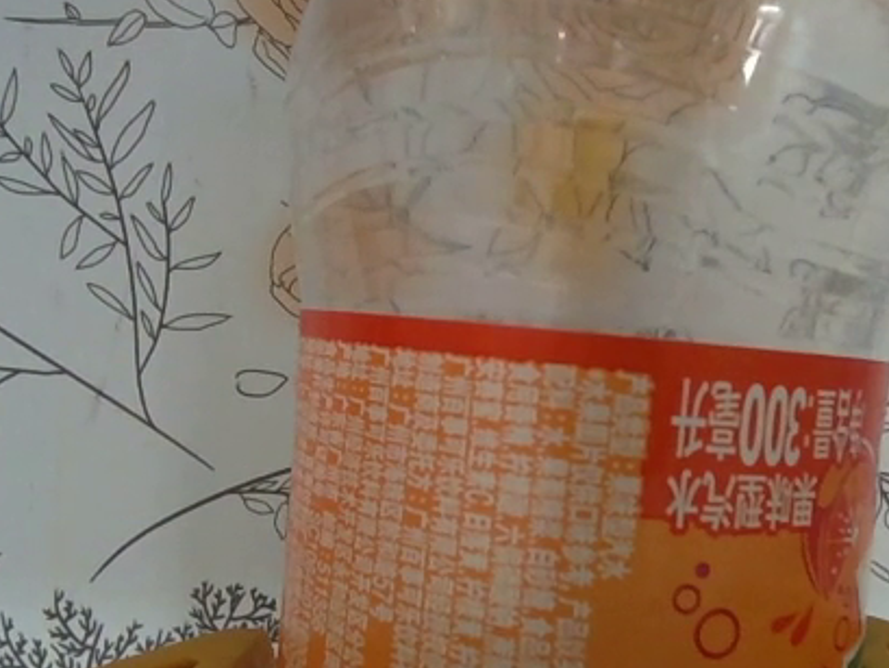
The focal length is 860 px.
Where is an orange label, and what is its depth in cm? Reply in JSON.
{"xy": [574, 612], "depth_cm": 6.1}
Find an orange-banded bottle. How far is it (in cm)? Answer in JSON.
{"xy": [627, 72], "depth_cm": 6.8}
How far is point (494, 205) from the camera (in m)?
0.07
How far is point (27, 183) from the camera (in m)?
0.12
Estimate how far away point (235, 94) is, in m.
0.12
